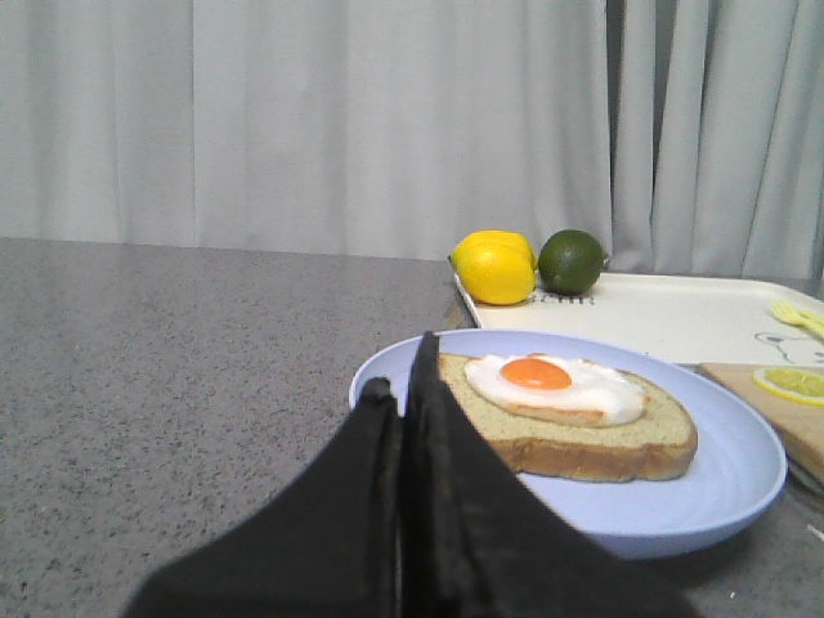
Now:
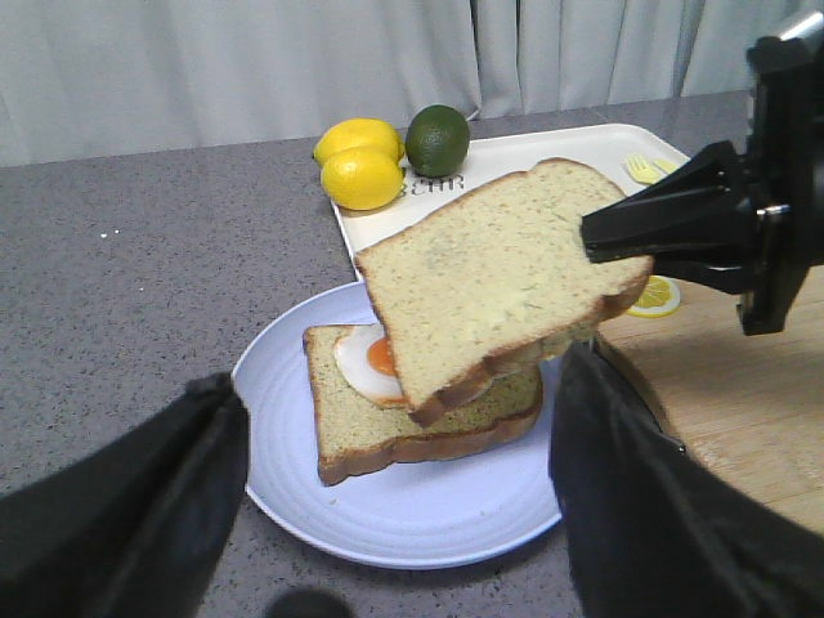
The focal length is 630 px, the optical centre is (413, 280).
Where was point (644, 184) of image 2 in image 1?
[790, 325]
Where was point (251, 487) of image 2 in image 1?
hidden
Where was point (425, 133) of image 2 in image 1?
[560, 247]
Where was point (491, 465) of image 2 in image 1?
[636, 496]
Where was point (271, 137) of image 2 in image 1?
[408, 256]
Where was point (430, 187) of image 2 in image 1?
[560, 300]
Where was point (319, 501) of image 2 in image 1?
hidden
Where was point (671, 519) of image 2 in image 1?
on the gripper
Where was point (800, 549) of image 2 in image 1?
on the gripper
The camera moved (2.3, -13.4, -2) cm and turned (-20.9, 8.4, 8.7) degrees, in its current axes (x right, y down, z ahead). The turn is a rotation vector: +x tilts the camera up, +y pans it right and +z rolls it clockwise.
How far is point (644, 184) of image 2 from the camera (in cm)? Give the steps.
Match in image 1: (790, 325)
Lens distortion: small
Corrected for the turn = (790, 325) rotated by (20.9, -8.4, -8.7) degrees = (675, 44)
Disparity in y = 44 - 184 = -140 px
Pixels from centre = 44 - 280 = -236 px
Depth = (focal length × move down - pixels from centre × move ahead) / disparity = (630 × (-13.4) - (-236) × (-2)) / (-140) = (-8442 - 472) / (-140) = -8914 / (-140) = 63.7 cm
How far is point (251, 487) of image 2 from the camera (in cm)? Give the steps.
Match in image 1: hidden, so can't triangulate
Depth by eye ≈ 32.1 cm
